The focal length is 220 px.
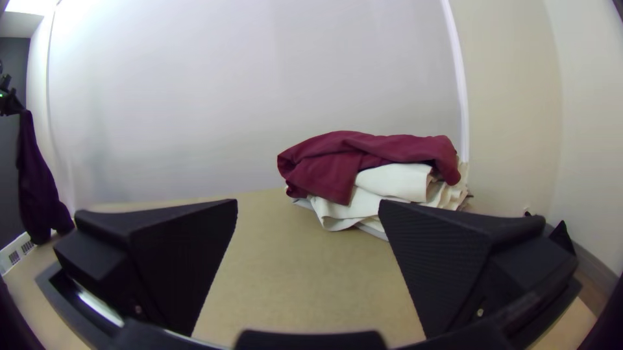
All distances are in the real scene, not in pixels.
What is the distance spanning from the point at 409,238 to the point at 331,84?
1.876ft

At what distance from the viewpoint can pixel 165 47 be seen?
0.550 m

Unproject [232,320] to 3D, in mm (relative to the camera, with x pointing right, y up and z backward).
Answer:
(-87, -189, -179)

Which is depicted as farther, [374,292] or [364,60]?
[364,60]

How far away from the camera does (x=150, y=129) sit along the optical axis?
1.999 ft

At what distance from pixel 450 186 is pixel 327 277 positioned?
7.76 inches

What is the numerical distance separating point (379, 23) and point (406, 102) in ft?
0.836

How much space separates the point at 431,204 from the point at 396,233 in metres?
0.186

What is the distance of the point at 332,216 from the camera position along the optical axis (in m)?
0.323

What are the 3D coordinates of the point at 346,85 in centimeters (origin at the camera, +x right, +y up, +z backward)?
(9.8, 17.9, -60.7)

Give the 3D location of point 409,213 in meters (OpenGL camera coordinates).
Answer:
(0.037, -0.025, -0.076)

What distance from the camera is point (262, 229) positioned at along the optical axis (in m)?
0.372

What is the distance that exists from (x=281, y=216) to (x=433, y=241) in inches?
14.99

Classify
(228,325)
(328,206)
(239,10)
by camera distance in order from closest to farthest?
(228,325)
(328,206)
(239,10)

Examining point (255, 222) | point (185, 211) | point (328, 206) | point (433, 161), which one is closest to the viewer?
point (185, 211)

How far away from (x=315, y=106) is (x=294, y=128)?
8.5 cm

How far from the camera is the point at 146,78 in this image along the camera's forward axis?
56.8cm

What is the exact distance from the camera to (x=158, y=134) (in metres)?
0.615

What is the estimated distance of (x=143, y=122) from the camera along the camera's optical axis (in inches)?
23.70

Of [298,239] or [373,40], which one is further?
[373,40]

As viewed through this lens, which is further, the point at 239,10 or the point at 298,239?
the point at 239,10

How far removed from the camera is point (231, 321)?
177 millimetres

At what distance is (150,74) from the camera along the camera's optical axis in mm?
567
